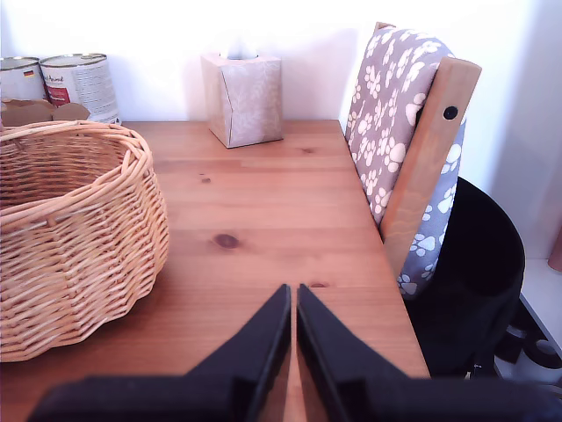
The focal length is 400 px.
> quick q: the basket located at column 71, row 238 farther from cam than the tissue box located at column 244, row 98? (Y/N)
N
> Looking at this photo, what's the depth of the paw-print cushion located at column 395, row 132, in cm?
The camera is 40.6 cm from the paw-print cushion located at column 395, row 132.
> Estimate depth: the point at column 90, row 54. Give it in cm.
67.6 cm from the camera.
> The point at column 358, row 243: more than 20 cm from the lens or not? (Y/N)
Y
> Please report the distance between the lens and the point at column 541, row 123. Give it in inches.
The point at column 541, row 123 sits about 29.5 in away.
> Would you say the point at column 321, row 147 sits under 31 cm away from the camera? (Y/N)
N
